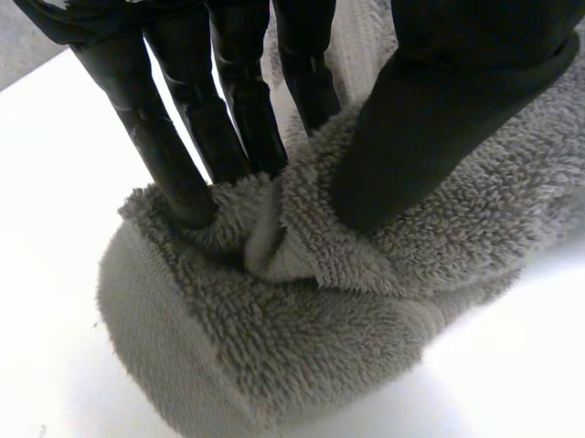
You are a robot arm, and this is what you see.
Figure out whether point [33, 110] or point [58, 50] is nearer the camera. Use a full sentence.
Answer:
When point [58, 50] and point [33, 110] are compared by distance to the camera, the closer is point [33, 110].
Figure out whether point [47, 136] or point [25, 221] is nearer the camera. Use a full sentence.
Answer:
When point [25, 221] and point [47, 136] are compared by distance to the camera, the closer is point [25, 221].
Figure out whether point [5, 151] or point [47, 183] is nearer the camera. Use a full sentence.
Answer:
When point [47, 183] and point [5, 151] are compared by distance to the camera, the closer is point [47, 183].
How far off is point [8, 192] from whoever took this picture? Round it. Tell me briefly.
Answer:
The distance from the camera to point [8, 192] is 35 cm.
